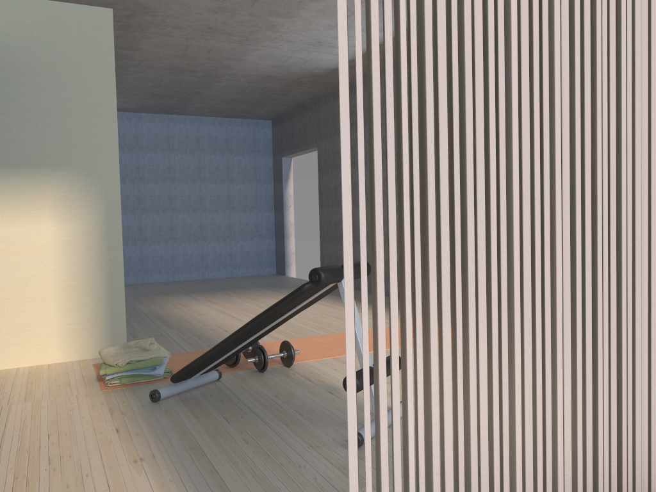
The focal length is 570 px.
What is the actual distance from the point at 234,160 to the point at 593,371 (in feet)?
29.8

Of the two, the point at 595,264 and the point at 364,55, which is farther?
the point at 364,55

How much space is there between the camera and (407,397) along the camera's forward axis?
105cm

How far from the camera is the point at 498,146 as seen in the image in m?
1.14

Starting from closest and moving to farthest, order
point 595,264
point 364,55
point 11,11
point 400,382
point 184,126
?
1. point 595,264
2. point 400,382
3. point 11,11
4. point 364,55
5. point 184,126

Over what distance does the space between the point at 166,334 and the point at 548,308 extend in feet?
13.8

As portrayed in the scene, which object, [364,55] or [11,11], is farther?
[364,55]

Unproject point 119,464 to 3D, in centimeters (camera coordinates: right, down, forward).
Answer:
(-84, 87, 227)

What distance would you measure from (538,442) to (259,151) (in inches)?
367

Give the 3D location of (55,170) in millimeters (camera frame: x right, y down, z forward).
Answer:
(-1899, -529, 3958)

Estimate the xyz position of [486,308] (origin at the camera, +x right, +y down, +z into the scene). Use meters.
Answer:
(0.33, 0.13, 1.17)

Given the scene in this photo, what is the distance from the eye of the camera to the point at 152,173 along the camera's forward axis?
932 centimetres

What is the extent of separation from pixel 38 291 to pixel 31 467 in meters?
1.94

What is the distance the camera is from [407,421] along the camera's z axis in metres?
1.05

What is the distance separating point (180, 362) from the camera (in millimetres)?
3912

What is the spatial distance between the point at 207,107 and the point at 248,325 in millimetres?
6883

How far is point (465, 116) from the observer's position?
3.58ft

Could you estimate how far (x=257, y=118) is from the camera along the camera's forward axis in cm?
1000

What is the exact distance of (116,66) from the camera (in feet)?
21.2

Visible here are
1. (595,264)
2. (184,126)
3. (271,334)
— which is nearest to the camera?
(595,264)

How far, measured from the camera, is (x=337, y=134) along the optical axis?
7949mm

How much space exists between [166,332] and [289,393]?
2209 mm

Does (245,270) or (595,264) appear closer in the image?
(595,264)
